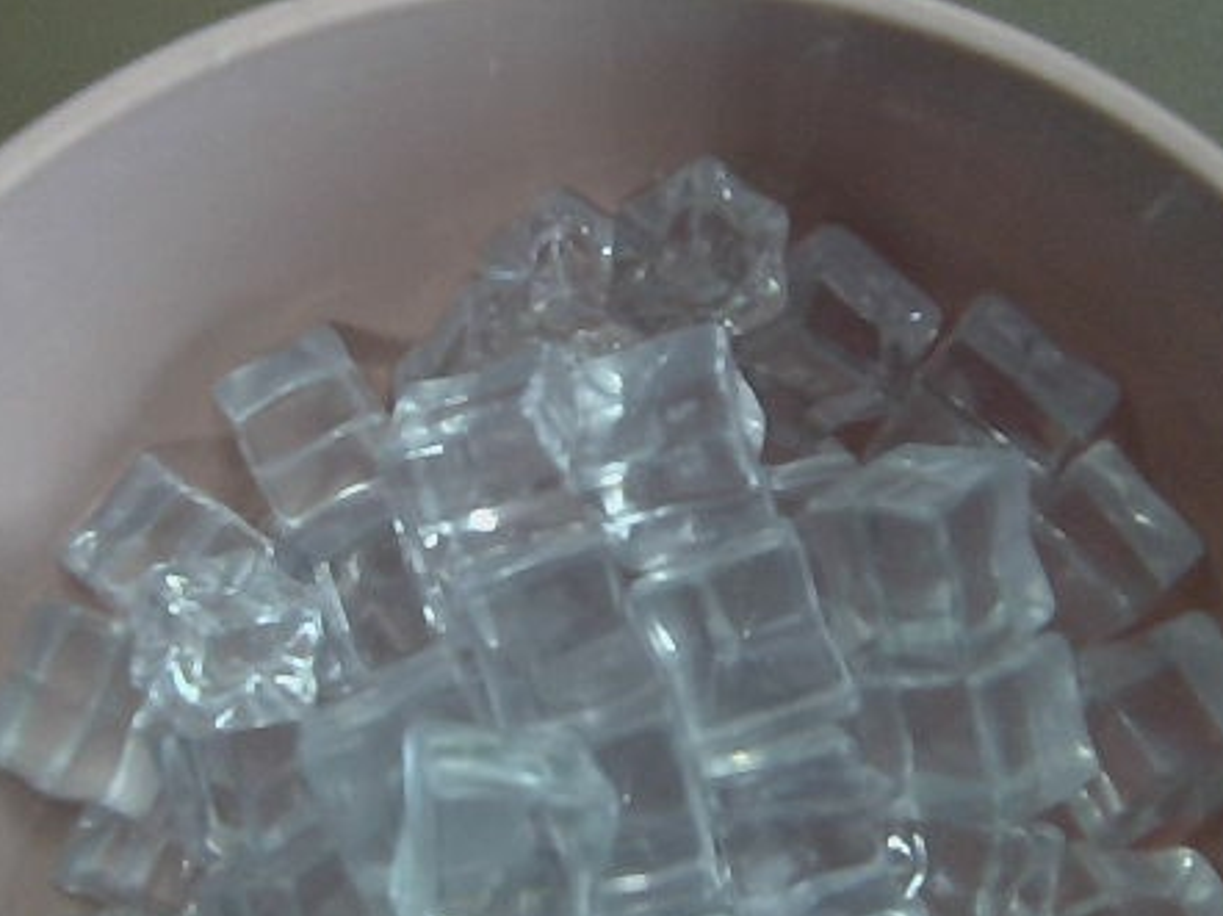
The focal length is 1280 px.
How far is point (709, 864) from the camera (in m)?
0.17
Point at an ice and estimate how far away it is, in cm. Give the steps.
Pixel: (1180, 718)
Edges: (1085, 652), (1217, 808)
Apparent size = √((1217 - 1085)² + (808 - 652)²) = 204 px
True size ≈ 2.8 cm
Depth = focal length × true size / apparent size = 1280 × 2.8 / 204 = 17.6 cm
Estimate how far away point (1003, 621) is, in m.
0.16
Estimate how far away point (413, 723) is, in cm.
16.7
